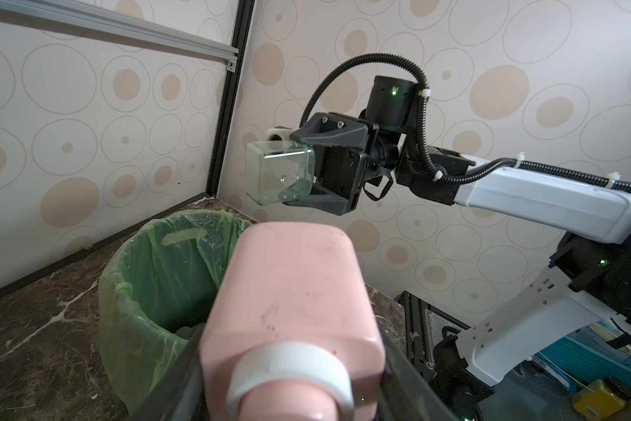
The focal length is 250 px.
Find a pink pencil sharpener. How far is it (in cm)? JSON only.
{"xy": [290, 295], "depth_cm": 7.7}
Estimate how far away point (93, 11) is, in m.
0.380
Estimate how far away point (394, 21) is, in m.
0.582
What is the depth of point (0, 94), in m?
0.355
